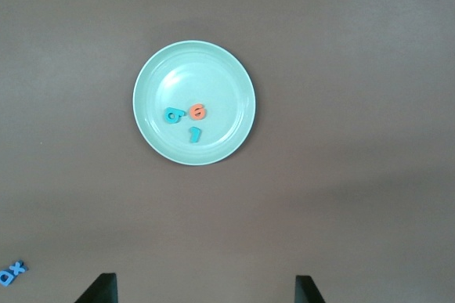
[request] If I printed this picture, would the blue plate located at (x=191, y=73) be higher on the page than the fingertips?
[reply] yes
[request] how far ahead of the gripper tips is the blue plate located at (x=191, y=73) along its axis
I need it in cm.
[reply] 35.8 cm
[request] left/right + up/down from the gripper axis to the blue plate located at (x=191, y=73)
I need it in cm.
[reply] left: 4.8 cm, up: 18.2 cm
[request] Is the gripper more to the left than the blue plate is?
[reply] no
